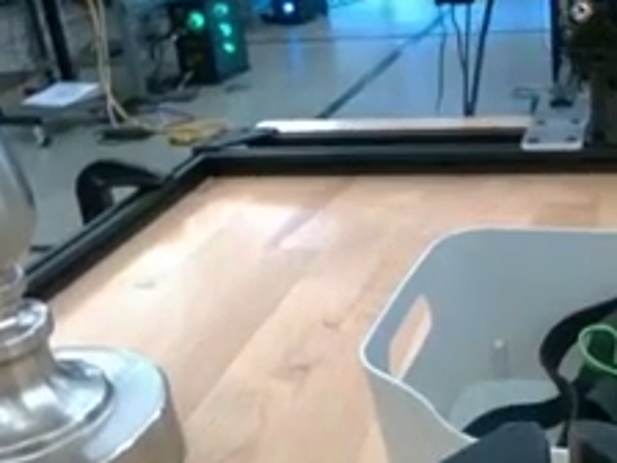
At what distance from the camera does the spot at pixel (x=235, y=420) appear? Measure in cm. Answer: 45.1 cm
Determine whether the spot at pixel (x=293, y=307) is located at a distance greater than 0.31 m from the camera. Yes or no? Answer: Yes
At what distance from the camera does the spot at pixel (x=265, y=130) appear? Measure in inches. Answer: 34.2 in
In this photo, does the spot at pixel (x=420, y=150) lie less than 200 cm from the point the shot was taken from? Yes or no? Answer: Yes
